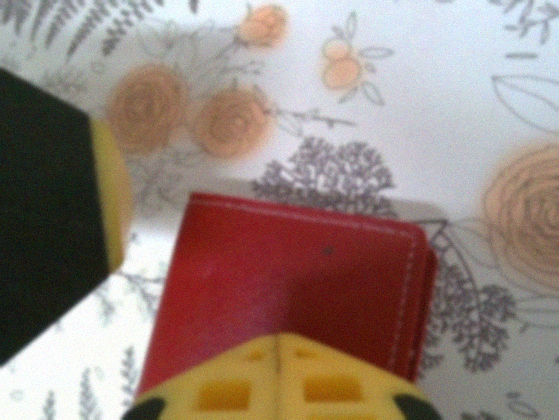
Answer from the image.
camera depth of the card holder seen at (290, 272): 9.2 cm
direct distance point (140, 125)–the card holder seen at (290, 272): 7.9 cm
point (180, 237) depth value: 10.6 cm
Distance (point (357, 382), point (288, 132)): 7.2 cm
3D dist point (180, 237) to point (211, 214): 1.2 cm
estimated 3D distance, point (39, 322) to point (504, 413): 10.2 cm
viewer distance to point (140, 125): 13.0 cm
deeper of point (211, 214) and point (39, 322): point (211, 214)
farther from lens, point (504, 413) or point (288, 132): point (288, 132)
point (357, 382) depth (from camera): 6.9 cm
